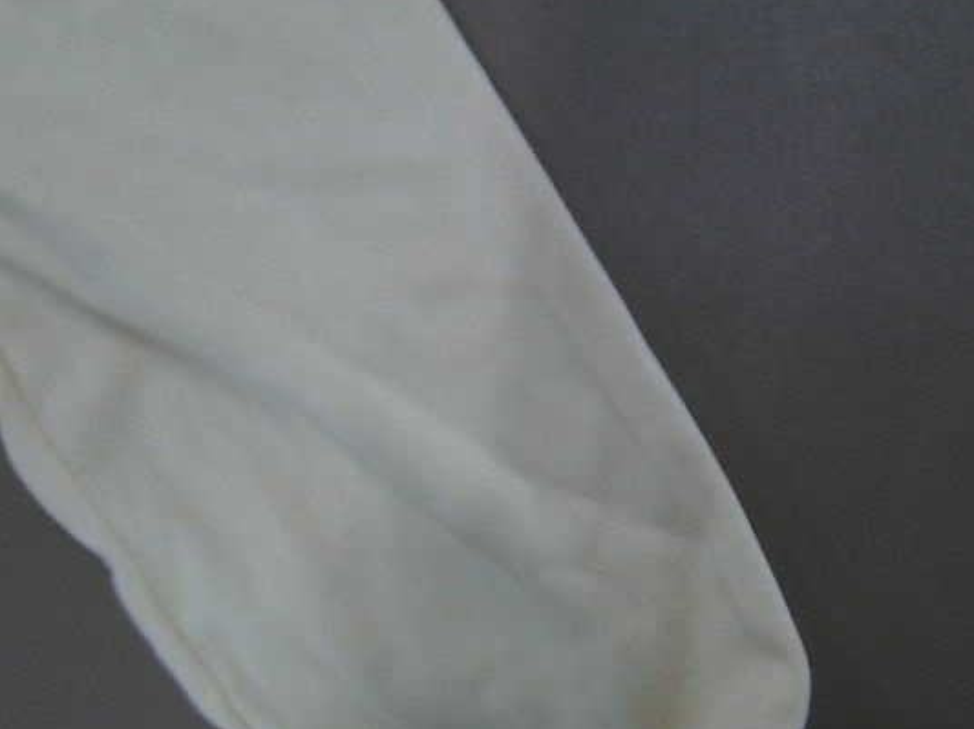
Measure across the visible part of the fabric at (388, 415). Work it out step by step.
Real size ≈ 11.0 cm
Opposite edges: (115, 582), (608, 282)
Size in pixels = √((608 − 115)² + (582 − 282)²) = 577 px
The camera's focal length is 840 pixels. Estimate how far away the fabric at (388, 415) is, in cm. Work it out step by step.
Distance = focal length × real size / size in pixels = 840 × 11.0 / 577 = 16.0 cm
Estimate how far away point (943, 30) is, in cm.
14.0
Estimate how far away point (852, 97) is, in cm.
14.3
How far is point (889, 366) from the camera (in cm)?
14.6
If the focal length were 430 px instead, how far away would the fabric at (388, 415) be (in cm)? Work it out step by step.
Distance = focal length × real size / size in pixels = 430 × 11.0 / 577 = 8.2 cm
